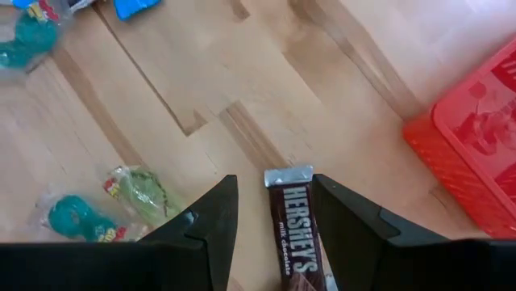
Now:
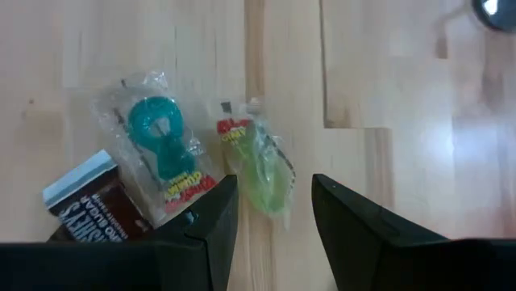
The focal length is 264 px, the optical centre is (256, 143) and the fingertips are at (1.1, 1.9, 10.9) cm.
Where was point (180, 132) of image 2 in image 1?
[86, 213]
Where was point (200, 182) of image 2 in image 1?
[116, 235]
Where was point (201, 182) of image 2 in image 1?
[116, 234]
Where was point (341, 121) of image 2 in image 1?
[196, 123]
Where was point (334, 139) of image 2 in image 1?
[199, 138]
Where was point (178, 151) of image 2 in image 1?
[91, 226]
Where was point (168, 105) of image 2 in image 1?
[70, 200]
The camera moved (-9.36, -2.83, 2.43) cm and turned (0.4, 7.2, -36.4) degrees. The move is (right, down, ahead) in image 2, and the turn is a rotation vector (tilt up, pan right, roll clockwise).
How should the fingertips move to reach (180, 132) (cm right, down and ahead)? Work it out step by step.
Same point in image 1: (86, 213)
Lens distortion: small
With the camera's turn undone = (86, 213) rotated by (-0.4, -7.2, 36.4) degrees = (26, 85)
Parallax in x = 26 - 180 = -154 px
Pixels from centre = 26 - 256 = -230 px
Depth = (focal length · move right - pixels from centre · move ahead) / parallax = (264 · (-9.36) - (-230) · 2.43) / (-154) = (-2471.04 - (-558.9)) / (-154) = -1912.14 / (-154) = 12.4 cm
Right of the camera = (x - centre x) · depth / focal length = (180 - 256) · 12.4 / 264 = -3.6 cm
Down from the camera = (y - centre y) · depth / focal length = (132 - 143) · 12.4 / 264 = -0.5 cm
From the fingertips = (right, down, depth) - fingertips = (-3.6, -0.5, 12.4) - (1.1, 1.9, 10.9) = (-4.7, -2.4, 1.5) cm
Between the fingers? no
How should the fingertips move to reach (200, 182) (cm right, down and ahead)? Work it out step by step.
Same point in image 1: (116, 235)
Lens distortion: small
With the camera's turn undone = (116, 235) rotated by (-0.4, -7.2, 36.4) degrees = (40, 124)
Parallax in x = 40 - 200 = -160 px
Pixels from centre = 40 - 256 = -216 px
Depth = (focal length · move right - pixels from centre · move ahead) / parallax = (264 · (-9.36) - (-216) · 2.43) / (-160) = (-2471.04 - (-524.88)) / (-160) = -1946.16 / (-160) = 12.2 cm
Right of the camera = (x - centre x) · depth / focal length = (200 - 256) · 12.2 / 264 = -2.6 cm
Down from the camera = (y - centre y) · depth / focal length = (182 - 143) · 12.2 / 264 = 1.8 cm
From the fingertips = (right, down, depth) - fingertips = (-2.6, 1.8, 12.2) - (1.1, 1.9, 10.9) = (-3.7, -0.1, 1.3) cm
Between the fingers? maybe
